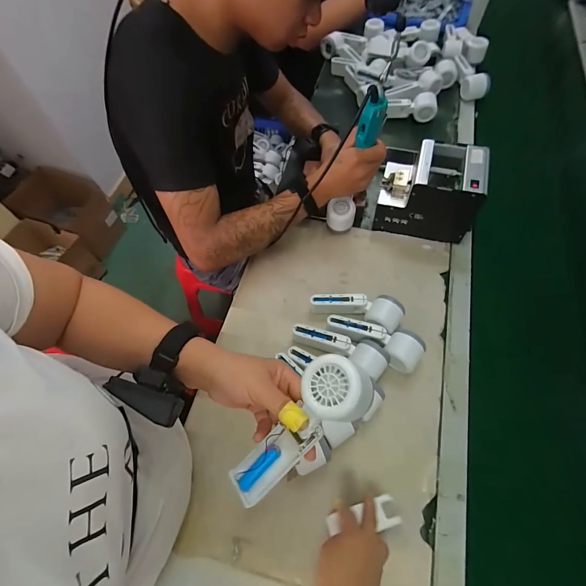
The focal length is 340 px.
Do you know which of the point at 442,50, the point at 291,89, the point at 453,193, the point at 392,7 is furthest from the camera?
the point at 442,50

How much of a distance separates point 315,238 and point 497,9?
162.7 centimetres

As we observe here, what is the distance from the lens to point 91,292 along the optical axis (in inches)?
13.84

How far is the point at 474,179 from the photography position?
58.7 cm

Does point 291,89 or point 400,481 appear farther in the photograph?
point 291,89

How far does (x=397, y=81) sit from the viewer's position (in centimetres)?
87.5

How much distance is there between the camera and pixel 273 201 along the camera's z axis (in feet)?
2.025

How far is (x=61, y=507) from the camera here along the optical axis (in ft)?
0.655

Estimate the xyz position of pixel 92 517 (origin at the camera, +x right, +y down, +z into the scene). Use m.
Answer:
(-0.130, 0.145, 0.217)

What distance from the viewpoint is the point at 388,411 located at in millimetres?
551

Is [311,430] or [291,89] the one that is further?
[291,89]

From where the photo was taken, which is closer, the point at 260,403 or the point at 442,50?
the point at 260,403

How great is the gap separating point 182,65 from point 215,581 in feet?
2.577

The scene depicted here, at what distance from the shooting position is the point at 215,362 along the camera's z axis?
13.33 inches

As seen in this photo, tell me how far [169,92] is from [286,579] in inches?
30.59

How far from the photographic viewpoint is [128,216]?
164.0 cm

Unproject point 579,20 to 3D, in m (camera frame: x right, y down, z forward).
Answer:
(0.863, -0.821, 1.011)

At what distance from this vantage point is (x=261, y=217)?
605mm

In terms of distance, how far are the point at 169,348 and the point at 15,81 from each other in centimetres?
149.1

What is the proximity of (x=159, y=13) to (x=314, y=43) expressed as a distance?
73.9cm

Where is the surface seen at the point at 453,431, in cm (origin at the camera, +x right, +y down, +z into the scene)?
(25.4, 21.8, 52.9)

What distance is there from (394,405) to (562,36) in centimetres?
126.9

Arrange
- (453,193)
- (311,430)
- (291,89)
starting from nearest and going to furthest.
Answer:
1. (311,430)
2. (453,193)
3. (291,89)
